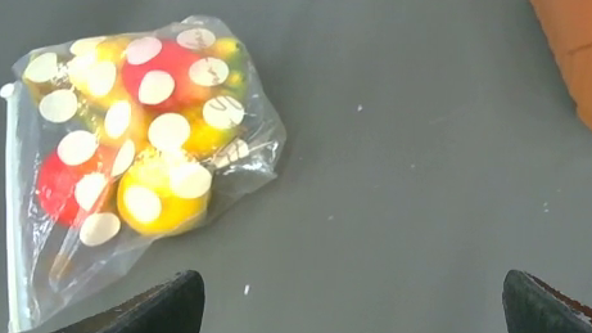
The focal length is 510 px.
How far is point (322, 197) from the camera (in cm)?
42.7
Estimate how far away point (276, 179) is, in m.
0.443
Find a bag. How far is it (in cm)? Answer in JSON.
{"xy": [140, 131], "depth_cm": 37.1}
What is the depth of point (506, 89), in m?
0.428
